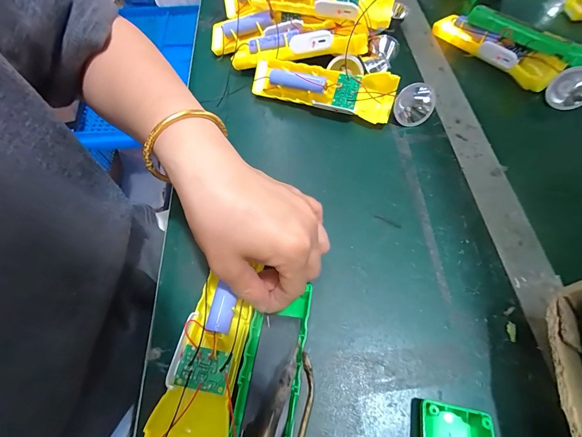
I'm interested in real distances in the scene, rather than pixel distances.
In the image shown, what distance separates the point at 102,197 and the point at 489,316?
33.3 cm

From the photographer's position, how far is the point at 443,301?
0.245 metres

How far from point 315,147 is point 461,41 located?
251mm

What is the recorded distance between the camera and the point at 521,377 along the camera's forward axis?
218 millimetres

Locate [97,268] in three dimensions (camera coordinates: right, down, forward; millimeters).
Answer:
(-147, 38, 224)

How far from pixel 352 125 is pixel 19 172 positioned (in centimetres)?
29.7

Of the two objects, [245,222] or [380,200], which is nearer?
[245,222]

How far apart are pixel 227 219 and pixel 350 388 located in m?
0.155

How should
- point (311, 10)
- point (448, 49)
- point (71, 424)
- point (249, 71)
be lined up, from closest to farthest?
point (71, 424) < point (311, 10) < point (249, 71) < point (448, 49)

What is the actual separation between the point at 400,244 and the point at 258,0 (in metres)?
0.318

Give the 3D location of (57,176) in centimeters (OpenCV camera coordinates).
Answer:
(-16.3, -2.9, 20.5)

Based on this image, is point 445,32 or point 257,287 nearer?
point 257,287

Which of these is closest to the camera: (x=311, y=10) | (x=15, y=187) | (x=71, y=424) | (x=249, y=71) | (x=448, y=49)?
(x=15, y=187)

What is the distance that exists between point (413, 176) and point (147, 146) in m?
0.248

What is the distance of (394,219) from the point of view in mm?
281

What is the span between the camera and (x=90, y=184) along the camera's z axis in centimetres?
23.8

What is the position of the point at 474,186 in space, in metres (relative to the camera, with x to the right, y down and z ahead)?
(0.183, -0.032, 0.294)

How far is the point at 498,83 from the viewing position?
0.397 meters

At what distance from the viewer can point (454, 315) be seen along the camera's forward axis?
0.240m

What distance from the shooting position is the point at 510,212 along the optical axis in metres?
0.280

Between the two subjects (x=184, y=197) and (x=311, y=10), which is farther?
(x=311, y=10)

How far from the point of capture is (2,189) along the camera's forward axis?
6.43 inches

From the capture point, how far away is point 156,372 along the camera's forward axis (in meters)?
0.226
